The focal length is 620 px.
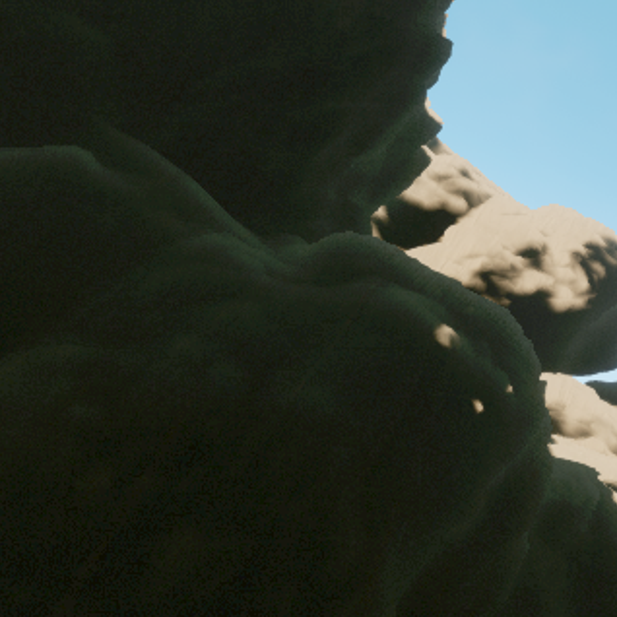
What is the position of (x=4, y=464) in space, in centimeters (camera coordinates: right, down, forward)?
(-604, 321, 1371)

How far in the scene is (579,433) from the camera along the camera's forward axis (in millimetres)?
67021

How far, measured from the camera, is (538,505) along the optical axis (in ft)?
68.5

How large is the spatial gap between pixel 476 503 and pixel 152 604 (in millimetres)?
8560

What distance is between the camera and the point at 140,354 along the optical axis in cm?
1647

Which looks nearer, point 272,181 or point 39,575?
point 39,575

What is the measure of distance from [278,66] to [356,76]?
3973 mm

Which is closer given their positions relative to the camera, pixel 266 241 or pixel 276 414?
pixel 276 414

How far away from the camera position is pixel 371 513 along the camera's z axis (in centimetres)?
1419

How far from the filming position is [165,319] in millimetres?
17515

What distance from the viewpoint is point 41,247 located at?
19.4 meters

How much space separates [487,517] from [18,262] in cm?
1661

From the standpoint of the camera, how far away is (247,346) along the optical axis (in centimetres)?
1688

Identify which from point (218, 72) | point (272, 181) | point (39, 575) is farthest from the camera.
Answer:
point (272, 181)

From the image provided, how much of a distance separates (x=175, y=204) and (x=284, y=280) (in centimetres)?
530

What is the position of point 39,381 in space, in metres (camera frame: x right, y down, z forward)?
(-6.16, 1.74, 15.75)

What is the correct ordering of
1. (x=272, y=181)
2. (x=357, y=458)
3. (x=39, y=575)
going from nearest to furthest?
1. (x=39, y=575)
2. (x=357, y=458)
3. (x=272, y=181)

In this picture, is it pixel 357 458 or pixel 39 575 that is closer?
pixel 39 575

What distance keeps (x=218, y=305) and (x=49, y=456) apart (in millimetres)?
5951

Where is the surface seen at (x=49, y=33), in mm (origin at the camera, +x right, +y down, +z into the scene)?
(-8946, -9725, 24059)

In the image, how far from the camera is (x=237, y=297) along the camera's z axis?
18836 mm

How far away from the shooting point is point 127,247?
20198 mm

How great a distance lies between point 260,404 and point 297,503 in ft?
9.01
